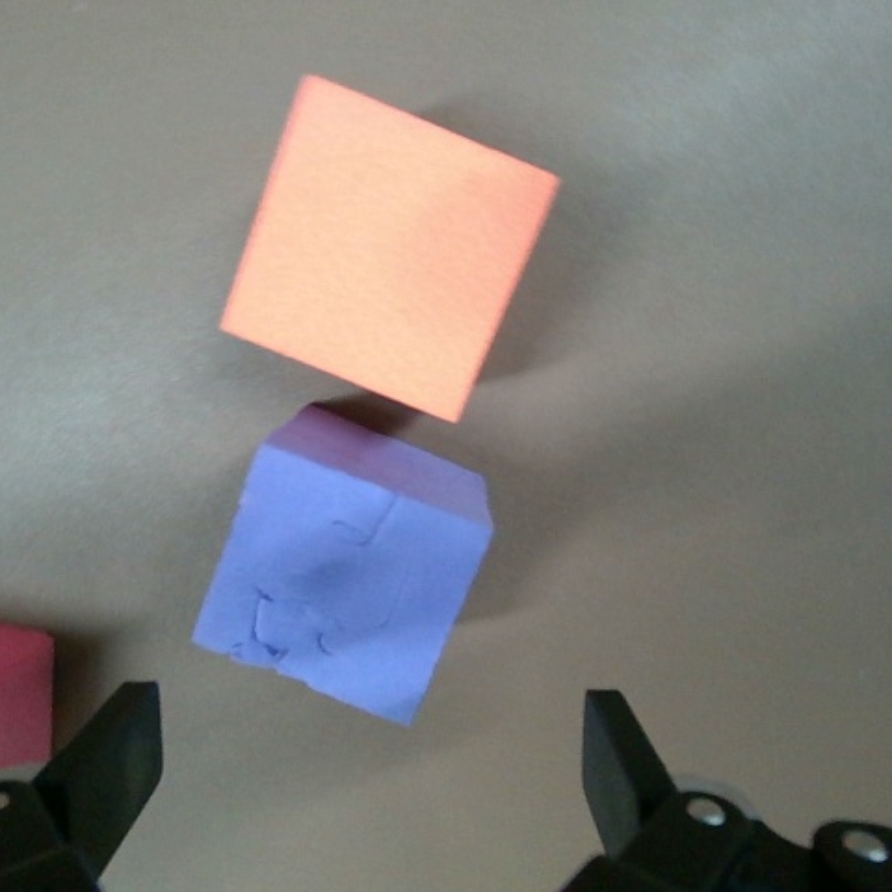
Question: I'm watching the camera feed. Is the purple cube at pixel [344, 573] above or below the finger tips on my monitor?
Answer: Above.

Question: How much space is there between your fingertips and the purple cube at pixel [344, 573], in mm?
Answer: Approx. 37 mm.

